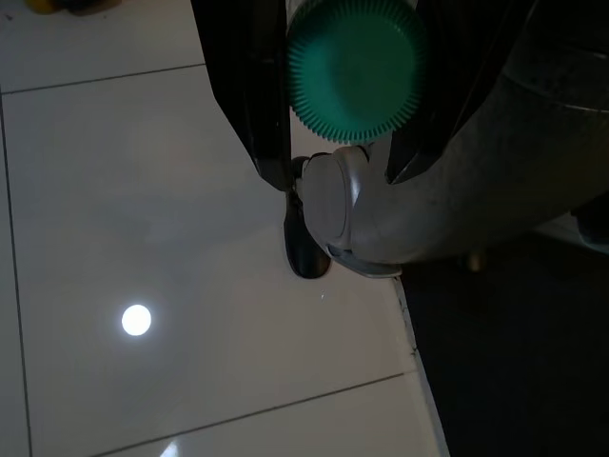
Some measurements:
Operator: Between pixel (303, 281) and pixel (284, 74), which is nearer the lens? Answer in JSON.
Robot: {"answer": "pixel (284, 74)"}
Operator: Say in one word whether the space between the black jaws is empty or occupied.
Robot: Occupied
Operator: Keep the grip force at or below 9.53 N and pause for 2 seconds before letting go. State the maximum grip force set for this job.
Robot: The maximum grip force is 9.53 N.
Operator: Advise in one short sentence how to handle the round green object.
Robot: Grip it by its ribbed edge with light, even pressure from both sides.
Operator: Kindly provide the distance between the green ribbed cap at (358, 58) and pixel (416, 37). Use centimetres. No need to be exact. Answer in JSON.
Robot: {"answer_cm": 1}
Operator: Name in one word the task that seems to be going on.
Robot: Grasping
